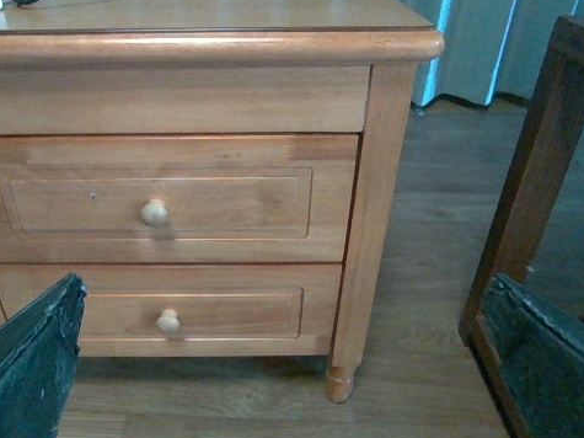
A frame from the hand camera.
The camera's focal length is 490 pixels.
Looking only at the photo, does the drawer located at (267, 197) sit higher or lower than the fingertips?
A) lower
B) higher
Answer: B) higher
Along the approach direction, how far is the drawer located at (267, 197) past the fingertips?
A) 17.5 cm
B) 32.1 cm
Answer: B) 32.1 cm
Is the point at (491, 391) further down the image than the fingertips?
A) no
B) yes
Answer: B) yes
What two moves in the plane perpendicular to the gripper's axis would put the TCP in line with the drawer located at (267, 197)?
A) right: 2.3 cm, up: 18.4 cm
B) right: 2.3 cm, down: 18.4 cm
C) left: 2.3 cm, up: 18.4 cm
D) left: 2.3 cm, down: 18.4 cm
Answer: B) right: 2.3 cm, down: 18.4 cm
